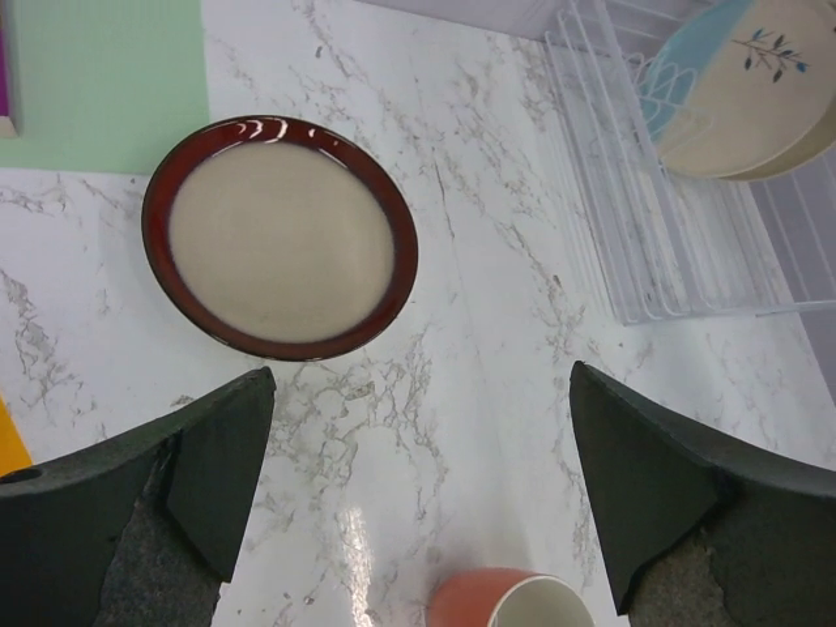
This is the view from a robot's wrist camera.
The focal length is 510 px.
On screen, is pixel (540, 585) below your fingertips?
Yes.
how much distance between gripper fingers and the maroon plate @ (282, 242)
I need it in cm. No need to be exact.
28 centimeters.
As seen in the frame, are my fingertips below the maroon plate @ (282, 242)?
Yes.
